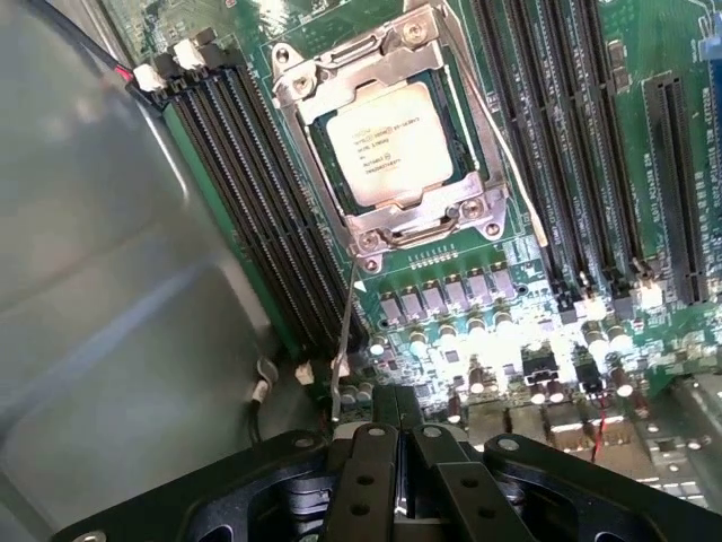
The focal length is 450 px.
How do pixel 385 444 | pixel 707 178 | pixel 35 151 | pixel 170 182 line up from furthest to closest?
pixel 170 182 > pixel 707 178 > pixel 35 151 > pixel 385 444

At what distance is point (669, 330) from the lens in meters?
0.194

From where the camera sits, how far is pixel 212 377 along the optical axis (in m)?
0.193

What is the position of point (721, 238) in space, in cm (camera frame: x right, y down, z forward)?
(14.3, -1.5, 17.4)

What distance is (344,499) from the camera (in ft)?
0.256

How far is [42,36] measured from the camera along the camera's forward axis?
15.3cm

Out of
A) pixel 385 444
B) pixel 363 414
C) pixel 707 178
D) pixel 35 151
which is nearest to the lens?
pixel 385 444

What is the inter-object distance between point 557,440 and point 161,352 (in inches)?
7.19

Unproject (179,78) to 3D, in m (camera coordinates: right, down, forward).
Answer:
(-0.071, -0.078, 0.173)

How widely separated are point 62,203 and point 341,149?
10.0 centimetres

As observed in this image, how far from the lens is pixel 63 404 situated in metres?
0.128

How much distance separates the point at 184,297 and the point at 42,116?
0.265 feet

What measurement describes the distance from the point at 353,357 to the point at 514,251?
88mm

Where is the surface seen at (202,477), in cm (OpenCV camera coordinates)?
(-3.2, 4.0, 8.8)

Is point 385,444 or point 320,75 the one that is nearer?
point 385,444

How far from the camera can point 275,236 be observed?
0.208 meters

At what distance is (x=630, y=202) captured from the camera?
17.2 centimetres

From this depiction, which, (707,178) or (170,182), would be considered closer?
(707,178)

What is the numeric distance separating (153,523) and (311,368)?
5.96 inches

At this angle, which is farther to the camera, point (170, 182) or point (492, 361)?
point (492, 361)

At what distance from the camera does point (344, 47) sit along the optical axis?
6.54 inches

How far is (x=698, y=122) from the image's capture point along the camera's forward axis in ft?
0.521

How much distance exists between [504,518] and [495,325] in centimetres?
13.7
